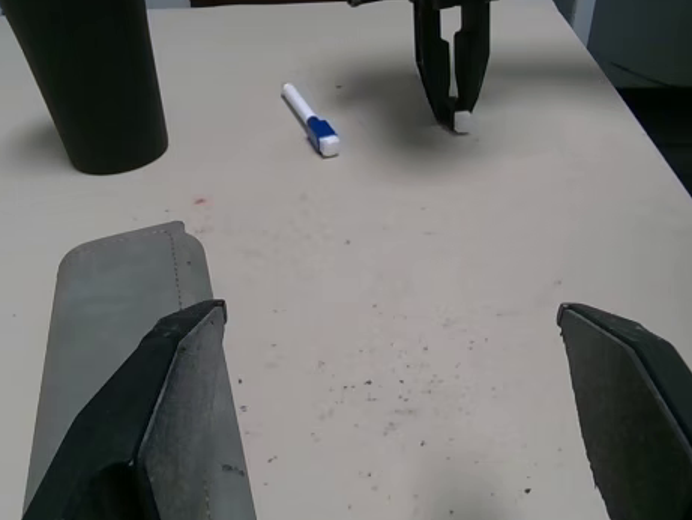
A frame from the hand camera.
Query: How far does the spot at pixel 541,20 lie from the point of view of this shot?
Result: 522 mm
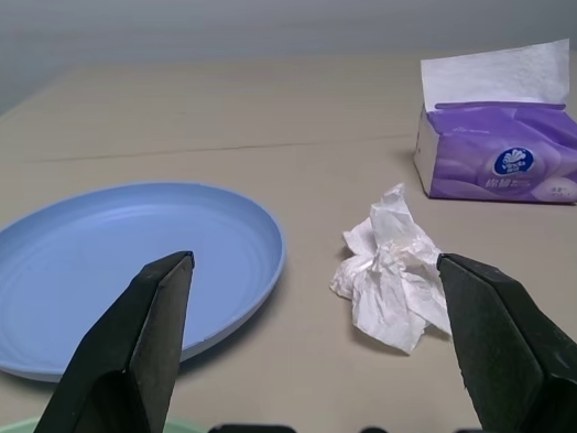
Query: How far does the spot at pixel 237,197 lie from the point of view of this shot?
Result: 319 mm
